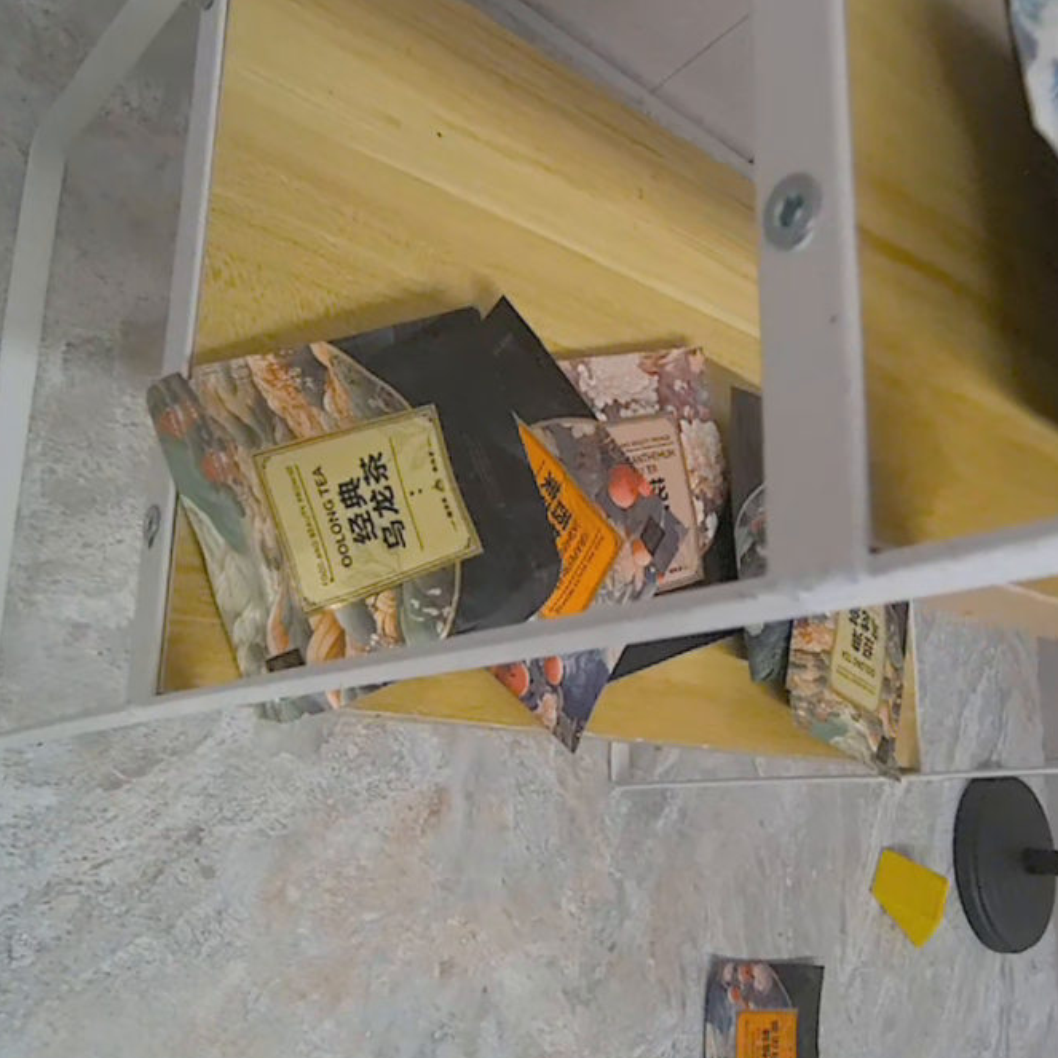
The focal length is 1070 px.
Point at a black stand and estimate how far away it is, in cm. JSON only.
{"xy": [1002, 867], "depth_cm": 70.0}
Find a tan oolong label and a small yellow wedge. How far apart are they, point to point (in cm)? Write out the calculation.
Tan oolong label: pixel (364, 519), depth ≈ 25.1 cm
Small yellow wedge: pixel (911, 894), depth ≈ 64.5 cm
Offset in the image plane ≈ 31.9 cm
Depth offset = 64.5 − 25.1 = 39.4 cm
Straight-line distance = √(offset in the image plane² + depth offset²) = √(31.9² + 39.4²) = 50.7 cm
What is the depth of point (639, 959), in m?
0.501
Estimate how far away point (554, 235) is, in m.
0.314
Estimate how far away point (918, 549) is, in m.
0.095
